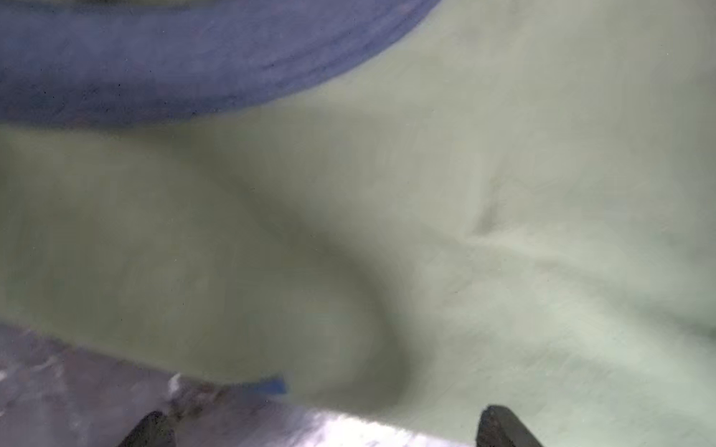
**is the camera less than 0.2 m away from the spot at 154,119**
yes

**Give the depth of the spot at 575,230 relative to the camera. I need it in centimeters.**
12.6 cm

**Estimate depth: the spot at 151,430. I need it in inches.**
3.6 in

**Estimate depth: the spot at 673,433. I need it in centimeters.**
14.6 cm

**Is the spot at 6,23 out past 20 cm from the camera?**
no

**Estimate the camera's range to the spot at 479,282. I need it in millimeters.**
120 mm

